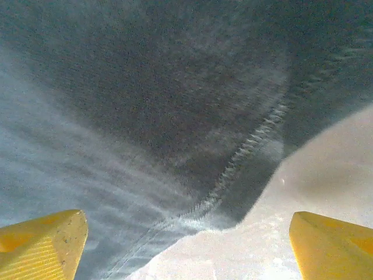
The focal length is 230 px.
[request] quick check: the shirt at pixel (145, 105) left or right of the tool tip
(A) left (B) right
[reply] (A) left
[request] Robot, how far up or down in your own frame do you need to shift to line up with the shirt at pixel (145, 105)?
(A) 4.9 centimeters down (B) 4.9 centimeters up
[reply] (B) 4.9 centimeters up
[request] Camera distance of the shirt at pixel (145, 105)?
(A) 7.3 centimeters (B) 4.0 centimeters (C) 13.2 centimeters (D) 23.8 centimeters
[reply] (A) 7.3 centimeters
